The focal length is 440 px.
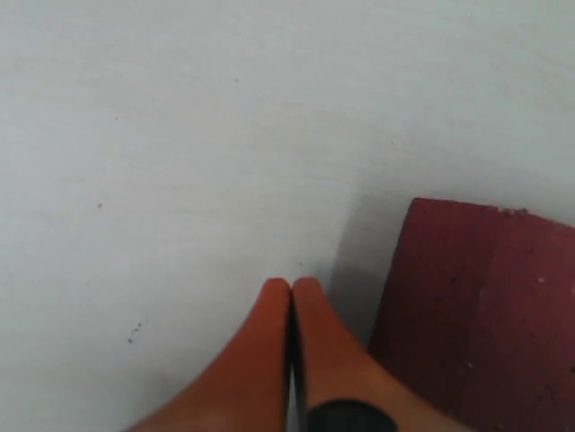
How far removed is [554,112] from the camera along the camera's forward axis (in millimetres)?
178

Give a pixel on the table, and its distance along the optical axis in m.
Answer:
[181, 135], 0.141 m

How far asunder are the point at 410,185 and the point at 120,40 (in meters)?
0.109

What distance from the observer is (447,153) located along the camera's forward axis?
0.546 ft

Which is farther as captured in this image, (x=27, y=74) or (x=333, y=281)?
(x=333, y=281)

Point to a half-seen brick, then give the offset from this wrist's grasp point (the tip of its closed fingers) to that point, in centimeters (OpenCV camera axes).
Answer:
(485, 315), offset (4.6, -0.3, -1.3)

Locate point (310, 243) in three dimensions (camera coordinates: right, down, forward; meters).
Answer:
(0.008, 0.016, 0.154)

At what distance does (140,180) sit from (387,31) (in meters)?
0.100

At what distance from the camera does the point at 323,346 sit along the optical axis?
8.2cm

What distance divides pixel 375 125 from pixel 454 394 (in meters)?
0.090

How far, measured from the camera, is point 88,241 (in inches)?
5.34

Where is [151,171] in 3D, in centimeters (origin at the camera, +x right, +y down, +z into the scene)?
(-4.2, -0.8, 14.0)

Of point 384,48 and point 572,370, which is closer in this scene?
point 572,370

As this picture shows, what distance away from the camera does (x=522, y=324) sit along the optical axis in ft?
0.350

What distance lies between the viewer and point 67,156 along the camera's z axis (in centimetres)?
13.4

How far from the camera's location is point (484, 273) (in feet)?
0.357

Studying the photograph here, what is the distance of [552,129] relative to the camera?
7.01 inches

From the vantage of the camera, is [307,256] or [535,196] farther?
[535,196]

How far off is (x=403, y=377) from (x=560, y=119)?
0.123 metres
